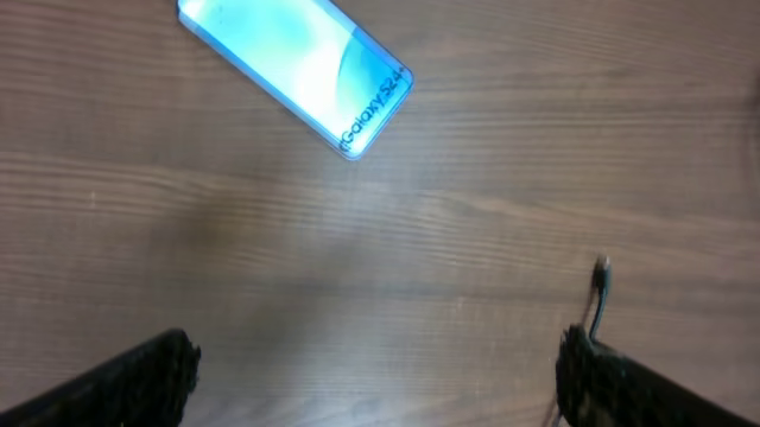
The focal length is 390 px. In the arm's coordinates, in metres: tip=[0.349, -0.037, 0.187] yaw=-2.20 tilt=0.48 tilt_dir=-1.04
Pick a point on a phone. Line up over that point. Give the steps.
Phone: at (293, 43)
Going straight down, the gripper lands at: (326, 254)
Gap right in the image: about -0.024 m
Gap up in the image: about 0.148 m
Image right, in the arm's axes = (cos(yaw), sin(yaw)) = (cos(-2.20), sin(-2.20)) = (-0.589, -0.808)
Image up, in the arm's axes = (-sin(yaw), cos(yaw)) = (0.808, -0.589)
Move = gap right * image right + gap up * image up = -0.024 * (-0.589, -0.808) + 0.148 * (0.808, -0.589) = (0.134, -0.068) m
Goal = tip + move = (0.349, -0.037) + (0.134, -0.068) = (0.483, -0.105) m
Distance to move = sqrt(0.134^2 + (-0.068)^2) = 0.150 m
Lined up already (within 0.02 m)? 0.150 >= 0.02, so no
